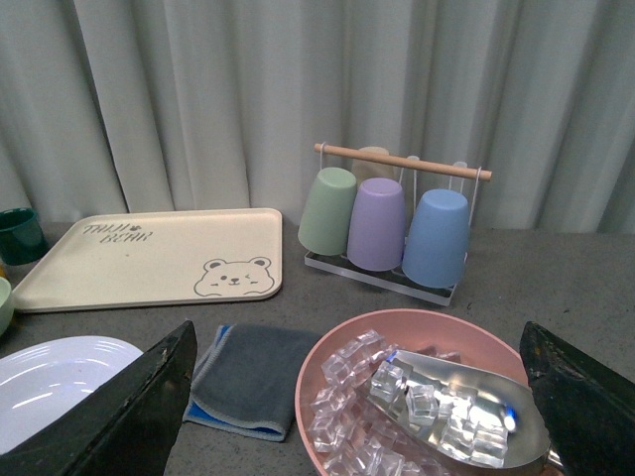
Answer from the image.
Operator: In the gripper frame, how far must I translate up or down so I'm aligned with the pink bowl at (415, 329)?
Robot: 7.9 inches down.
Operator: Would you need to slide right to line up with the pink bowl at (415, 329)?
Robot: Yes.
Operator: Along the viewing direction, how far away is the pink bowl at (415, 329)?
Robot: 15.4 inches.
